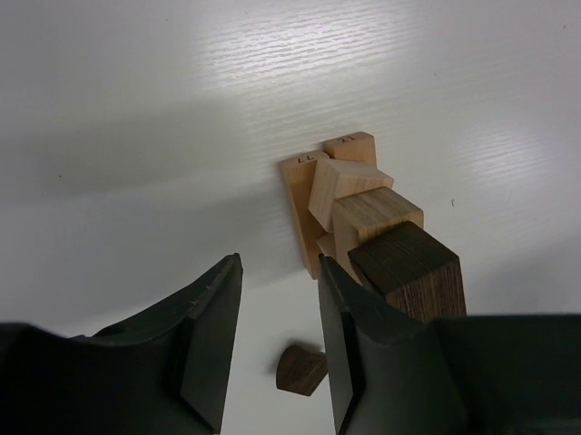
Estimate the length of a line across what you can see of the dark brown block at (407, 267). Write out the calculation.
Physical size ≈ 4.3 cm
Endpoints: (370, 240), (466, 311)
Size in the image = √((466 − 370)² + (311 − 240)²) = 119 px
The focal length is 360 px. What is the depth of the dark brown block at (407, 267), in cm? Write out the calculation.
Distance = focal length × physical size ÷ size in the image = 360 × 4.3 ÷ 119 = 13.0 cm
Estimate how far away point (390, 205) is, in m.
0.150
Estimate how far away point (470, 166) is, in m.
0.232
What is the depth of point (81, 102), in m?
0.157
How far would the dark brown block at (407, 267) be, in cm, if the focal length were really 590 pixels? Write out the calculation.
Distance = focal length × physical size ÷ size in the image = 590 × 4.3 ÷ 119 = 21.3 cm
